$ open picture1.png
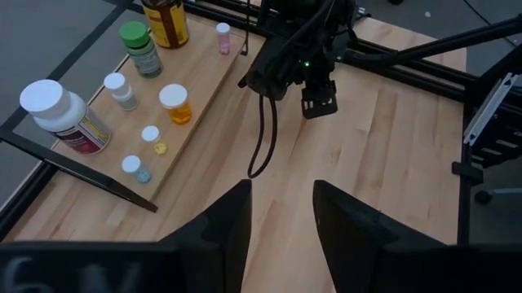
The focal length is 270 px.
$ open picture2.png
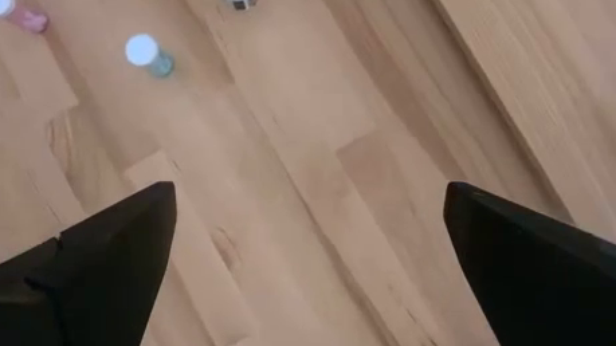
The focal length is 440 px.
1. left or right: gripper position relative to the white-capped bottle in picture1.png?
right
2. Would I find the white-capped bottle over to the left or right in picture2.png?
left
